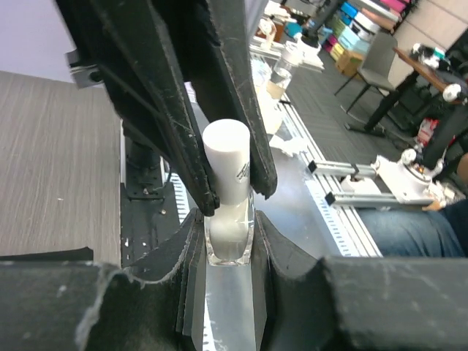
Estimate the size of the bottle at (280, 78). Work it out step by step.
Actual span ≈ 16.5 cm
Edges: (271, 96), (297, 45)
Span in pixels = √((297 - 271)² + (96 - 45)²) = 57 px
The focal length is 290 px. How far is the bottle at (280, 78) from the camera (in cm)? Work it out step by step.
Depth = focal length · actual span / span in pixels = 290 · 16.5 / 57 = 83.9 cm
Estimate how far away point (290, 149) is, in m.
0.839
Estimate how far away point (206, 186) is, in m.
0.099
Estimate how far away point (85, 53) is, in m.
0.118
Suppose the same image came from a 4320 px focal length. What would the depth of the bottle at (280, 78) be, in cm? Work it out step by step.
Depth = focal length · actual span / span in pixels = 4320 · 16.5 / 57 = 1250.5 cm
